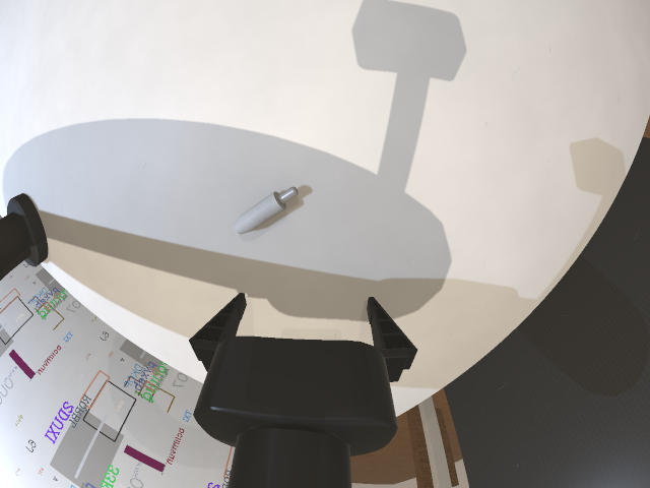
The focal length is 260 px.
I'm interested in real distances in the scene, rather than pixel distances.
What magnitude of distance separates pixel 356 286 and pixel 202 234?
0.109 m

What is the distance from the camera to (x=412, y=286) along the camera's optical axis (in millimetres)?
170

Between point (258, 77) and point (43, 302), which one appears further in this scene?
point (43, 302)

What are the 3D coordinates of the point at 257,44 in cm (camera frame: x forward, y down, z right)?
(10.6, -10.7, -3.6)

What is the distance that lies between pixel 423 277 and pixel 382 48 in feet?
0.471

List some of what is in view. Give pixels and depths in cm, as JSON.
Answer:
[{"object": "plug", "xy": [264, 210], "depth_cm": 13.8}]

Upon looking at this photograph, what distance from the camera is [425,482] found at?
1.151m

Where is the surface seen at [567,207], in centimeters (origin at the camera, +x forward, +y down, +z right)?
(13.6, -2.8, 18.7)

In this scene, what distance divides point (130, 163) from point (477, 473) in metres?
0.648

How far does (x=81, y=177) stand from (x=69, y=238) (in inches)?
3.08

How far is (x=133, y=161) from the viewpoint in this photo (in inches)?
5.35

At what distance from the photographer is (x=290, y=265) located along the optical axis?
0.545 feet

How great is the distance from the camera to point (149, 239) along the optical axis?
0.532 ft

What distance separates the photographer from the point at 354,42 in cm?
10.5

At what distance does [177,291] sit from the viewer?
7.18 inches

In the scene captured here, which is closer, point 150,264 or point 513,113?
point 513,113

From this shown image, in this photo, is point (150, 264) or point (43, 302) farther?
point (43, 302)

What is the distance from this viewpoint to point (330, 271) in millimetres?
167
